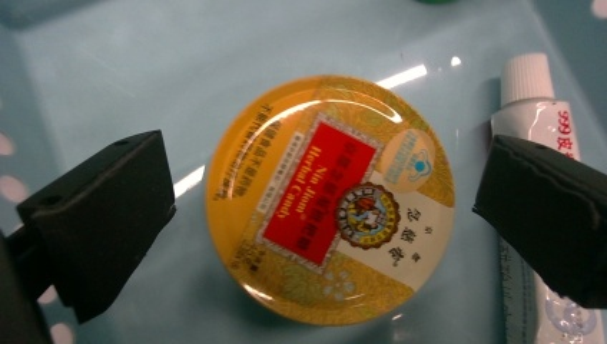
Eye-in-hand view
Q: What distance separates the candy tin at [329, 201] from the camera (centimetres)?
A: About 9 centimetres.
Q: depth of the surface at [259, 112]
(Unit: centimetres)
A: About 9 centimetres.
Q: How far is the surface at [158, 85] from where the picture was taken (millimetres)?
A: About 116 millimetres.
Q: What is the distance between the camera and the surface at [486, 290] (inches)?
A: About 4 inches.
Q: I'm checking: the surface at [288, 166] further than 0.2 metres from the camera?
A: No.
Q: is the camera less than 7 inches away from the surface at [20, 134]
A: Yes.
